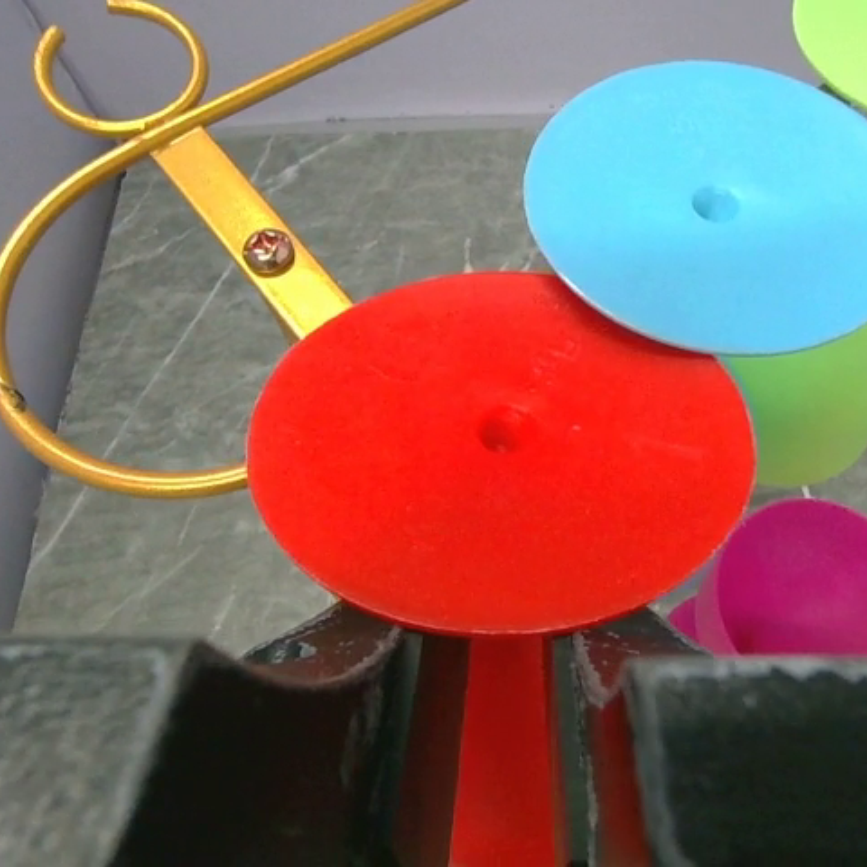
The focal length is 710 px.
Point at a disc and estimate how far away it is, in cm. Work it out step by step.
Location: (481, 461)
Opposite edges: (248, 459), (751, 447)
Size in pixels = √((751 − 248)² + (459 − 447)²) = 503 px
True size ≈ 7.6 cm
Depth = focal length × true size ÷ size in pixels = 710 × 7.6 ÷ 503 = 10.7 cm
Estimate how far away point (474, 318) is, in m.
0.122
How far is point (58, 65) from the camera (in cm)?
55.3
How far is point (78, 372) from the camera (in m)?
0.498
